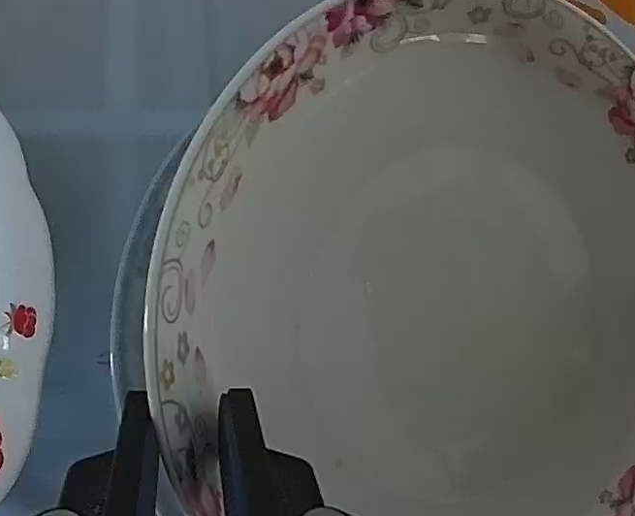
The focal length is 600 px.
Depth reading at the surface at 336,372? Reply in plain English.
Depth: 15 cm.

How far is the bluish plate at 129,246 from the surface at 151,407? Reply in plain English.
8 cm

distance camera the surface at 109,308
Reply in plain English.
It's about 17 cm away.

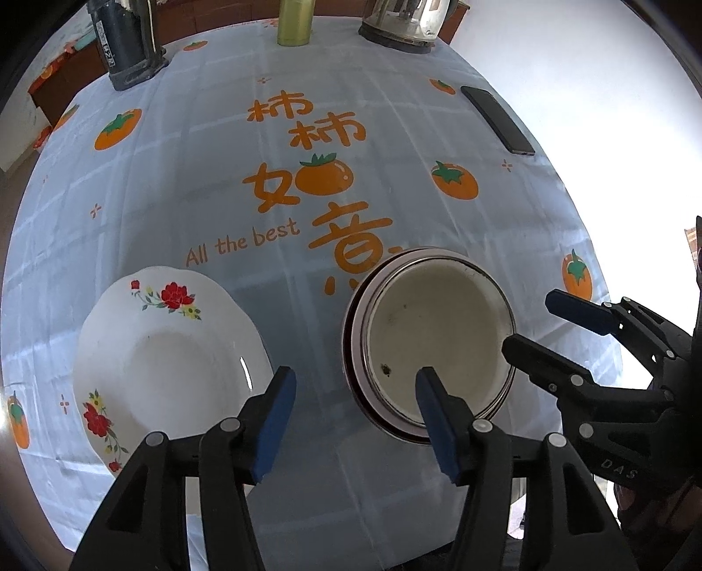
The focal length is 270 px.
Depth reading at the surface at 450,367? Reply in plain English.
Depth: 19 cm.

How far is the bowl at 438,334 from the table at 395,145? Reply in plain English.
22 cm

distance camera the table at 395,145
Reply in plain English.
It's about 27 cm away.

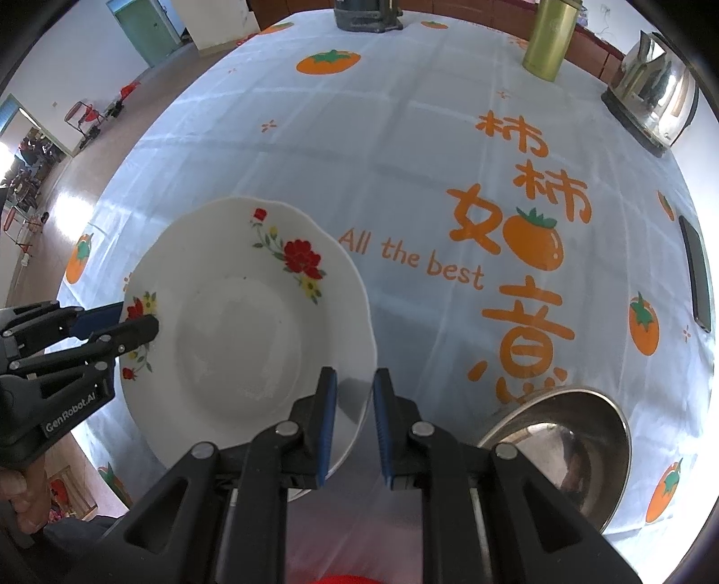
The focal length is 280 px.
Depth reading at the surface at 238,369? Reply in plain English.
Depth: 16 cm.

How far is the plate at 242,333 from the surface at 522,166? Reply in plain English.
27 cm

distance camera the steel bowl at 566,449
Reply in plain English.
It's about 13 cm away.

